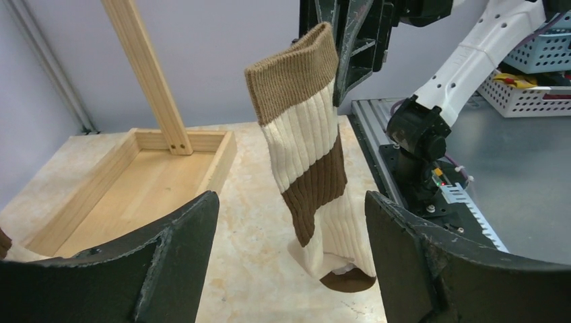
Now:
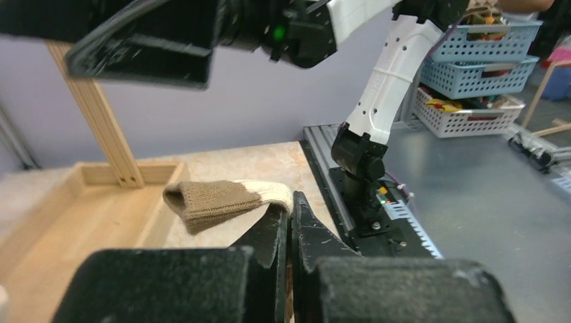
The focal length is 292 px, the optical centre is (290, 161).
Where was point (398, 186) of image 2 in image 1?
[456, 168]
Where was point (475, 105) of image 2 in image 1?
[555, 81]
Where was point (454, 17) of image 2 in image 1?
moved
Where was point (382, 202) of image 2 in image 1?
[437, 184]
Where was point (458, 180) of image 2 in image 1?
[526, 165]
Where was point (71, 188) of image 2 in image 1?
[127, 152]
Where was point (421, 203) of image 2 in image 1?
[481, 188]
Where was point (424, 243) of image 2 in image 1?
[485, 231]
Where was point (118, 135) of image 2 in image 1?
[170, 102]
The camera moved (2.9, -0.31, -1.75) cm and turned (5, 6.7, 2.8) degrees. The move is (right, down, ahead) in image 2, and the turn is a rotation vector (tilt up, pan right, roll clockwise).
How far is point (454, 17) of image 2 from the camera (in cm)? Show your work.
Match in image 1: it moved, so can't triangulate
Estimated depth ≈ 41.5 cm
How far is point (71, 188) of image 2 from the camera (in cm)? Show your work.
Match in image 1: (127, 152)
Lens distortion: small
Corrected for the turn = (127, 152) rotated by (-5, -6.7, -2.8) degrees = (79, 187)
Disparity in x = 79 - 71 = 8 px, too small to triangulate
Estimated depth ≈ 58.3 cm
